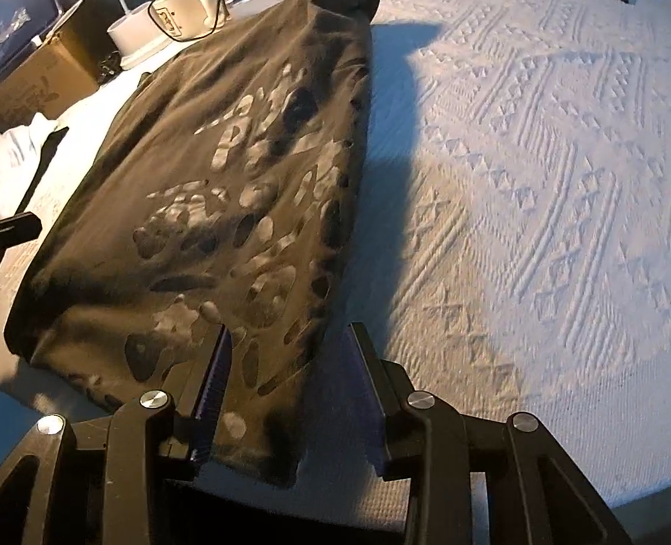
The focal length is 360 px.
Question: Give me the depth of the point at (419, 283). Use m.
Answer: 0.153

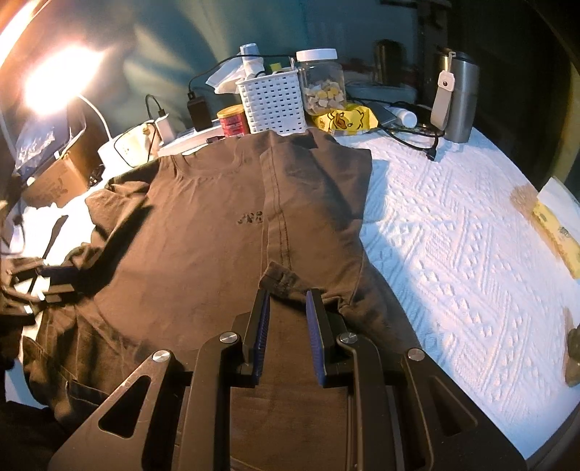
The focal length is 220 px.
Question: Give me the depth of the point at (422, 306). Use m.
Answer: 0.138

